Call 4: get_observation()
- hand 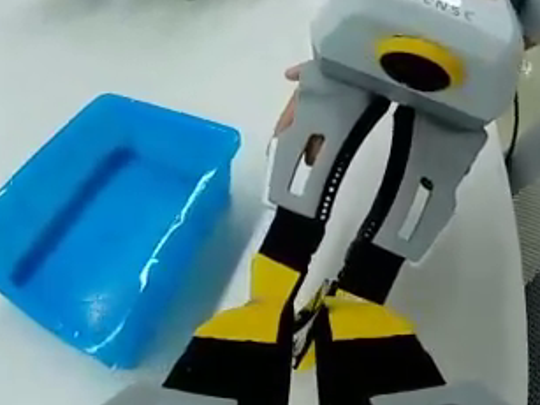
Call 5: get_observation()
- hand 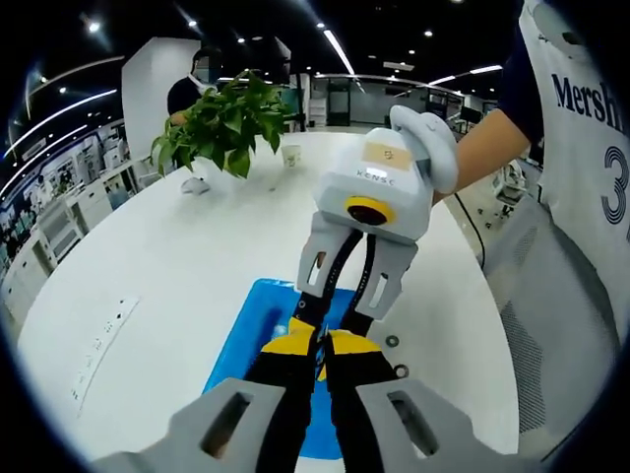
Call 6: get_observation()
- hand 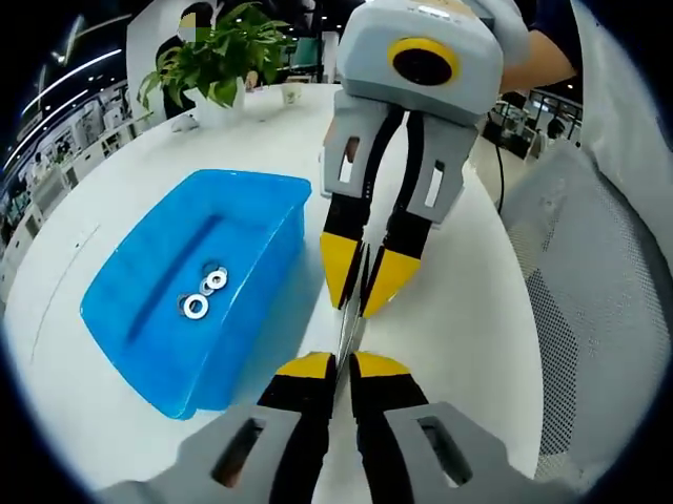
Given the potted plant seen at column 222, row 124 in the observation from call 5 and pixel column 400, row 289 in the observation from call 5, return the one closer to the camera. The nearer one is pixel column 400, row 289 in the observation from call 5.
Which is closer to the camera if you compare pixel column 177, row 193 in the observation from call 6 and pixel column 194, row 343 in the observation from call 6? Pixel column 194, row 343 in the observation from call 6 is nearer.
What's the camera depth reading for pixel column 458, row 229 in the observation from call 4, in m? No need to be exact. The camera is 0.26 m from pixel column 458, row 229 in the observation from call 4.
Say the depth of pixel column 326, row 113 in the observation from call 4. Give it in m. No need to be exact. 0.15 m from the camera.
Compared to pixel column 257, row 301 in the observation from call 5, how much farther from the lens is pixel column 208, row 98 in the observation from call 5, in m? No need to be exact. Something like 0.20 m.
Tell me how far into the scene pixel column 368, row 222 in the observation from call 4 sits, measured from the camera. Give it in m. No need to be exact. Roughly 0.15 m from the viewpoint.
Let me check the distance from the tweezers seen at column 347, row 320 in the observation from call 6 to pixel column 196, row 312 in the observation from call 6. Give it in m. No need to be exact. Around 0.11 m.
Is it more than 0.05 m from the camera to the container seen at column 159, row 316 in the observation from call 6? yep
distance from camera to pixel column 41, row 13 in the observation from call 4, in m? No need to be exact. Estimated at 0.49 m.
